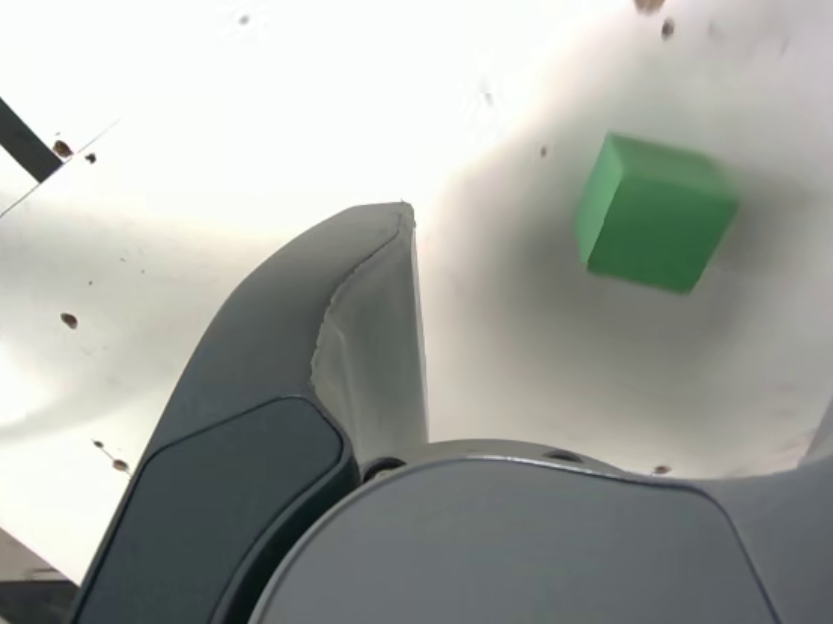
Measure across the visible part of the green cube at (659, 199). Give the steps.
Physical size ≈ 5.4 cm
Edges: (640, 283), (672, 146)
Size in the image = √((672 − 640)² + (283 − 146)²) = 141 px
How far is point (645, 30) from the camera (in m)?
0.204
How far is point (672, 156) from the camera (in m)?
0.215
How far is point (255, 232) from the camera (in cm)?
27.3
